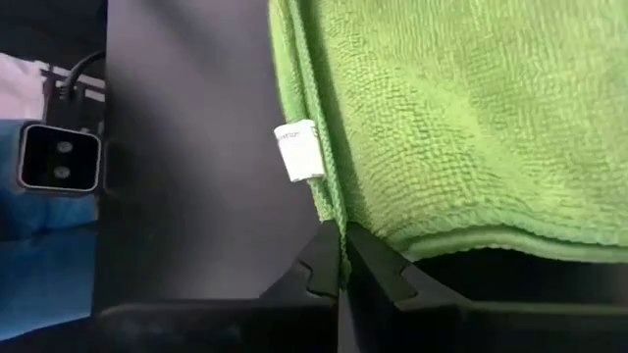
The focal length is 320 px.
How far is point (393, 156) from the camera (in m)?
0.102
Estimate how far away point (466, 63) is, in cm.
10.4
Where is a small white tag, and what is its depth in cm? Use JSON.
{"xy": [297, 149], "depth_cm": 11.5}
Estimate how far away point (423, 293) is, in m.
0.060
